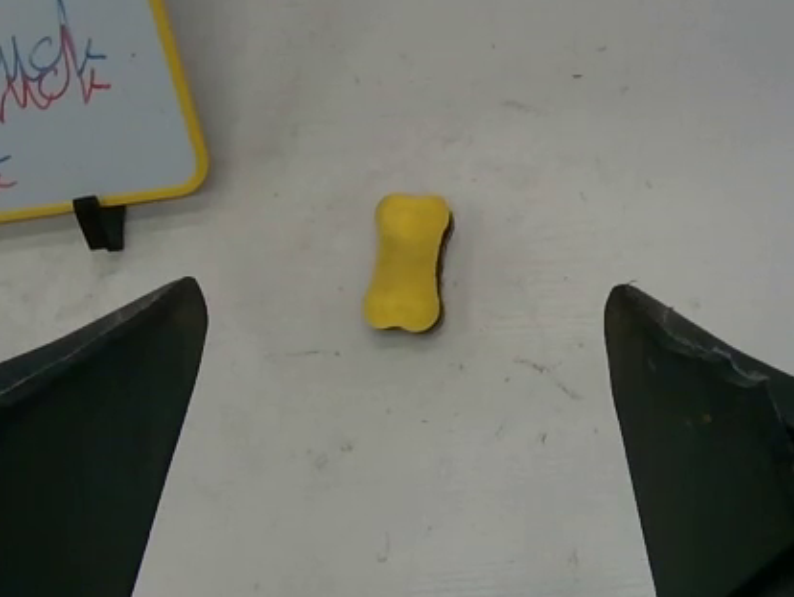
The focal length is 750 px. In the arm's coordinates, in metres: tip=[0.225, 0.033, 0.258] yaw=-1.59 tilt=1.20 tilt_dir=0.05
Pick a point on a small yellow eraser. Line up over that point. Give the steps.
Small yellow eraser: at (415, 221)
Where the gripper would land: (508, 398)
Gap right in the picture ≈ -0.045 m
Gap up in the picture ≈ 0.089 m
Picture right, in the arm's axes = (cos(yaw), sin(yaw)) = (cos(-1.59), sin(-1.59)) = (-0.019, -1.000)
Picture up, in the arm's axes = (-sin(yaw), cos(yaw)) = (1.000, -0.019)
Move = gap right × picture right + gap up × picture up = -0.045 × (-0.019, -1.000) + 0.089 × (1.000, -0.019) = (0.090, 0.043) m
New position = tip + move = (0.225, 0.033) + (0.090, 0.043) = (0.315, 0.076) m
Distance to move = √(0.090² + 0.043²) = 0.100 m
Lined up before moving (within 0.02 m)? 0.100 ≥ 0.02, so no
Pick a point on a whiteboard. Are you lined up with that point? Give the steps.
Whiteboard: at (0, 71)
Where the gripper would land: (508, 398)
Gap right in the picture ≈ -0.258 m
Gap up in the picture ≈ 0.163 m
Picture right, in the arm's axes = (cos(yaw), sin(yaw)) = (cos(-1.59), sin(-1.59)) = (-0.019, -1.000)
Picture up, in the arm's axes = (-sin(yaw), cos(yaw)) = (1.000, -0.019)
Move = gap right × picture right + gap up × picture up = -0.258 × (-0.019, -1.000) + 0.163 × (1.000, -0.019) = (0.168, 0.255) m
New position = tip + move = (0.225, 0.033) + (0.168, 0.255) = (0.393, 0.288) m
Distance to move = √(0.168² + 0.255²) = 0.305 m
Lined up (within 0.02 m)? 0.305 ≥ 0.02, so no
